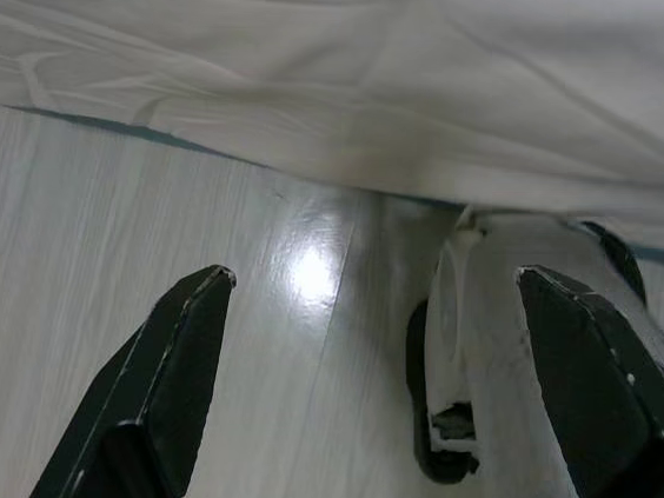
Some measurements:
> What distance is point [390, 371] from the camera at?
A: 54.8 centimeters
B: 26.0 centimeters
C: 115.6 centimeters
A
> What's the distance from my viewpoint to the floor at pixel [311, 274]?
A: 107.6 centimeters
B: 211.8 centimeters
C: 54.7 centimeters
C
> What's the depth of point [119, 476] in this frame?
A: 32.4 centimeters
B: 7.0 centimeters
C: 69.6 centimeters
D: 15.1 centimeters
B
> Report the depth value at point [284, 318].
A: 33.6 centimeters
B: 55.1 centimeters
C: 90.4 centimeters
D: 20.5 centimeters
B
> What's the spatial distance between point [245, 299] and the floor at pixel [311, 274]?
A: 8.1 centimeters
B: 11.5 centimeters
A
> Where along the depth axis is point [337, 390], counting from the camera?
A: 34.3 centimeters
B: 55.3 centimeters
B
